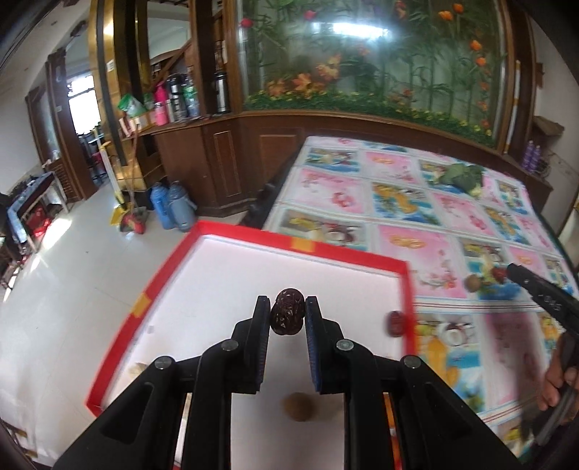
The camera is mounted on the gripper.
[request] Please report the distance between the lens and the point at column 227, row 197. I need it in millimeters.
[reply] 1540 mm
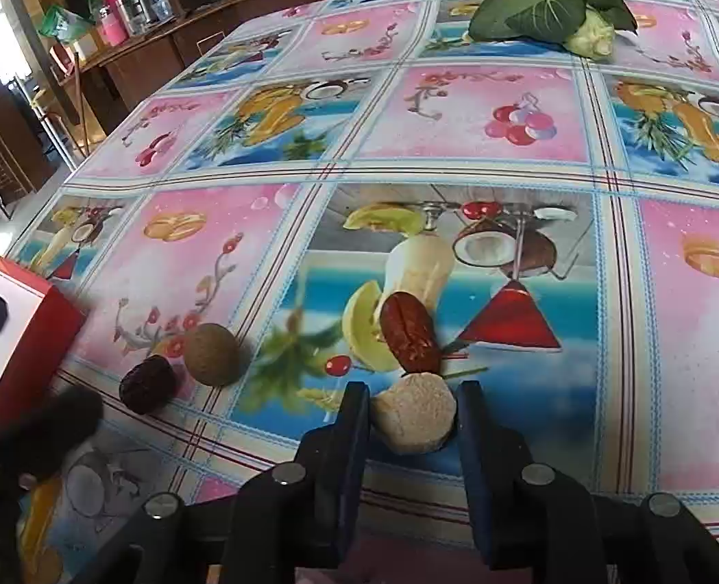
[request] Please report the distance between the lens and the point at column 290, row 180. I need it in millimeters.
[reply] 224 mm
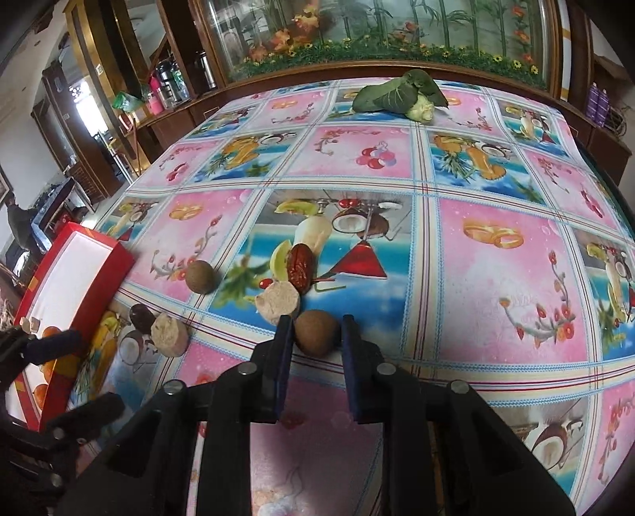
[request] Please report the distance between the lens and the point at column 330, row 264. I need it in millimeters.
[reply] 155 mm
